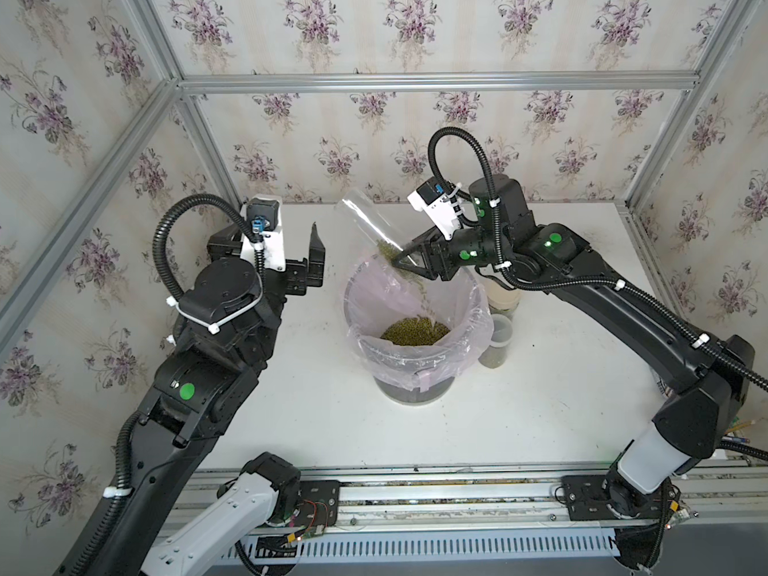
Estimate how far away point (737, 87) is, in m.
0.884
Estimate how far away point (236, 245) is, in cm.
57.2
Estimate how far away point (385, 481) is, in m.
0.781
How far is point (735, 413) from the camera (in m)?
0.473
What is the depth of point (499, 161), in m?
1.187
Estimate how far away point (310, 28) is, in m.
0.904
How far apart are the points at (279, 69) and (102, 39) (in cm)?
32.6
